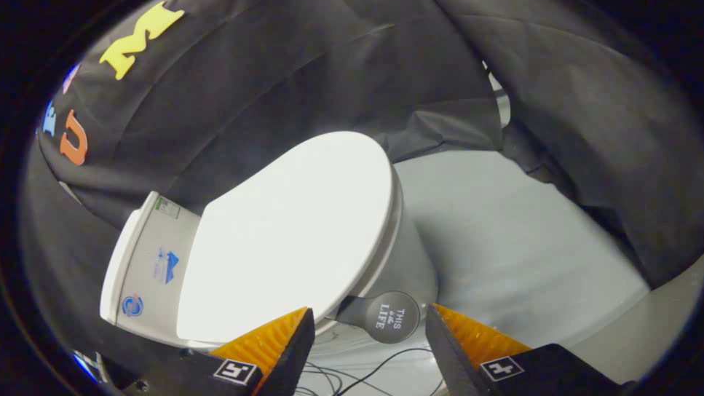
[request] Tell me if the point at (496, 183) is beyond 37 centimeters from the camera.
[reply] yes
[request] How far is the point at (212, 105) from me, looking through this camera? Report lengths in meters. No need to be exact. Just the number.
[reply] 0.69
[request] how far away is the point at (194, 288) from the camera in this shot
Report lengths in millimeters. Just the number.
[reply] 319
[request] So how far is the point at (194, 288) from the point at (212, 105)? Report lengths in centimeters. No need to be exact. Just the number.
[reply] 72
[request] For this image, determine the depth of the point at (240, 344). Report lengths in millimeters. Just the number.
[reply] 85
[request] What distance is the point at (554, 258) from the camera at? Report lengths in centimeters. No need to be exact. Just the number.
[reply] 37
